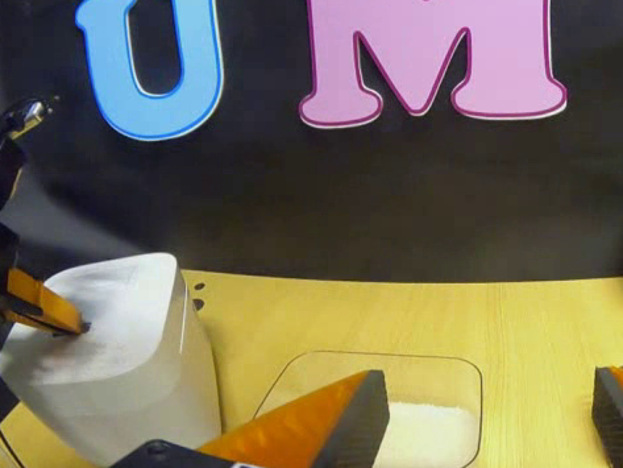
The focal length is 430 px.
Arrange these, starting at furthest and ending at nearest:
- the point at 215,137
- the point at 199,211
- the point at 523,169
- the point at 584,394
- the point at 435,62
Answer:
the point at 199,211
the point at 215,137
the point at 523,169
the point at 435,62
the point at 584,394

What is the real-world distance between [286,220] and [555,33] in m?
0.51

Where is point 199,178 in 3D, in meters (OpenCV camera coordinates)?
(-0.194, -0.097, 0.697)

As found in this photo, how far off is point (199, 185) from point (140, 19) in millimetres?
323

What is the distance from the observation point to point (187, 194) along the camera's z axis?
0.73 m

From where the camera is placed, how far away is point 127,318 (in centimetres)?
38.7

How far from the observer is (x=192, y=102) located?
0.59 metres

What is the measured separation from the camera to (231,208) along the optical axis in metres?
0.72

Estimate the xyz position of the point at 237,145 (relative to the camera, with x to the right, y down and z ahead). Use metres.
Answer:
(-0.118, -0.144, 0.627)

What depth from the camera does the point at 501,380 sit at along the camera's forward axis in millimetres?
461

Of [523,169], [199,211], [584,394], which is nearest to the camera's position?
[584,394]

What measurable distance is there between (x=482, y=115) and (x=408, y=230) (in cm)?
23.7

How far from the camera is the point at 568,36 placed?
1.286ft

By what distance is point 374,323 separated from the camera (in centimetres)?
64.8

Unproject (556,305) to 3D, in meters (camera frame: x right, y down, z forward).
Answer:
(0.371, 0.136, 0.572)

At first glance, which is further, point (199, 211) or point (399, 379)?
point (199, 211)

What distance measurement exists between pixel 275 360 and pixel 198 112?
41.9 centimetres

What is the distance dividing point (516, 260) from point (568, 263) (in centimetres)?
9.0

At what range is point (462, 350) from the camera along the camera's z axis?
1.768 feet

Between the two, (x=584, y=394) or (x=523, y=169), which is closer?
(x=584, y=394)

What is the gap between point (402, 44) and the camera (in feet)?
1.51

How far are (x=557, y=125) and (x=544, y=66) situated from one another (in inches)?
3.92
